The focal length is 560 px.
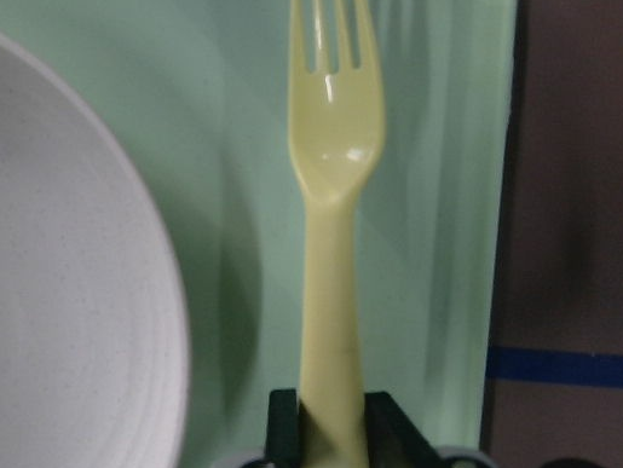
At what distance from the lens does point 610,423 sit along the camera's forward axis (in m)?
0.16

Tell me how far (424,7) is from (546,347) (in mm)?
103

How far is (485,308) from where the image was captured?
16.2 centimetres

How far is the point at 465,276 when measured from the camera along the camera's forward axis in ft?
0.53

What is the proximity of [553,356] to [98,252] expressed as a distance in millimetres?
137

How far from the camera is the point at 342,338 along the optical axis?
0.484ft

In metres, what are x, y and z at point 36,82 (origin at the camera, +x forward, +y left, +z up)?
(0.149, 0.075, 0.041)

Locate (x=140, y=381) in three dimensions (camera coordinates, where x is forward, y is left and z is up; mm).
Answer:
(168, 51, -44)

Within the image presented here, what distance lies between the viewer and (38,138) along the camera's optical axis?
0.16 m

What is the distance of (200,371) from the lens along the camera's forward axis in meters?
0.17

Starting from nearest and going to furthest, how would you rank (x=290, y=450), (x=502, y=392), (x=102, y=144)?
1. (x=290, y=450)
2. (x=102, y=144)
3. (x=502, y=392)

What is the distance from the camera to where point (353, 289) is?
0.496 ft

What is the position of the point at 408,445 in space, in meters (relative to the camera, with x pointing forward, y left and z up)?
(0.128, -0.022, -0.048)

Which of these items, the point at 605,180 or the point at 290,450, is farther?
the point at 605,180

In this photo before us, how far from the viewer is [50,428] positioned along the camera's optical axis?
175mm

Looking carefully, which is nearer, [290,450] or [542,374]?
[290,450]

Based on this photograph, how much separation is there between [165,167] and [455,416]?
0.11 m

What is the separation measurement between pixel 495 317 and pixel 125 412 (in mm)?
114

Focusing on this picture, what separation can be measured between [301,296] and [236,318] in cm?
2.1

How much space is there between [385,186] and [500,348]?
5.7 cm

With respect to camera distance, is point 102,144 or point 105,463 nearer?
point 102,144

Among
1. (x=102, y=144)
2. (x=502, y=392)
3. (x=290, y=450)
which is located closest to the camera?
(x=290, y=450)

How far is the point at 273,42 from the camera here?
16.3 centimetres
